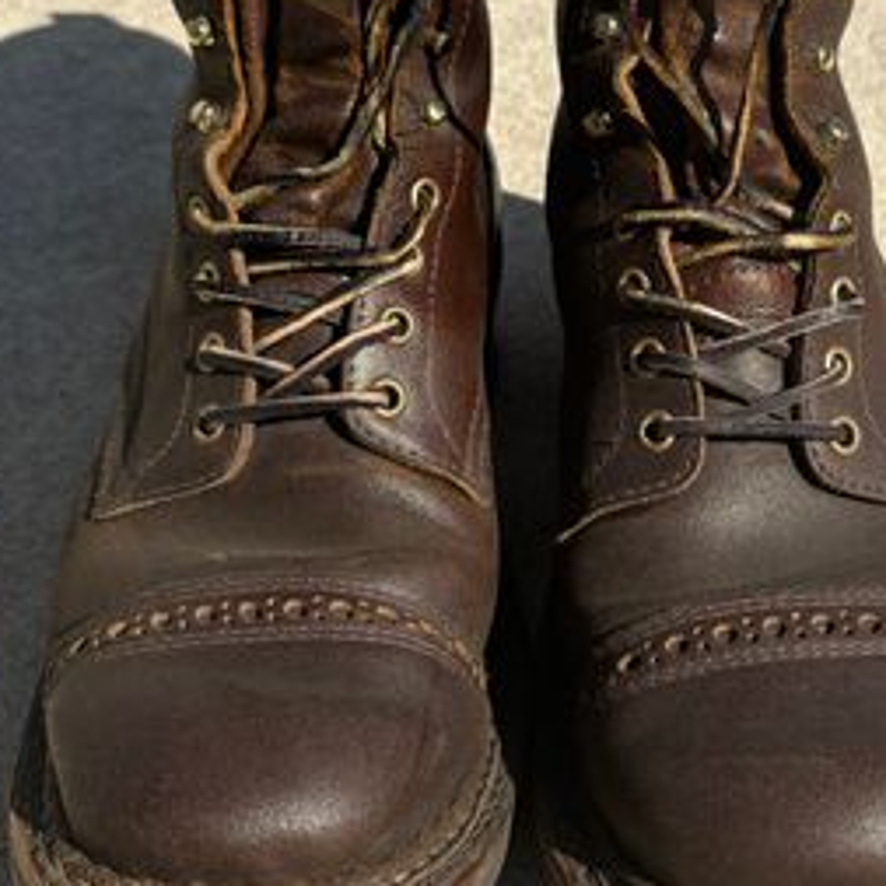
What distance is there between the boot toe cap at pixel 264,761 and point 856,586 (centimeters)? Answer in a sentence. -> The distance separating the boot toe cap at pixel 264,761 and point 856,586 is roughly 14.4 centimeters.
How far is the boot toe cap at pixel 264,761 from me, looking through this camera (centimeters)? Answer in a sentence. -> The z-distance from the camera to the boot toe cap at pixel 264,761 is 63.4 centimeters.
Looking at this photo, what's the depth of point 856,586 (centimeters)? Answer in a sentence. -> The distance between the lens and point 856,586 is 67.5 centimeters.
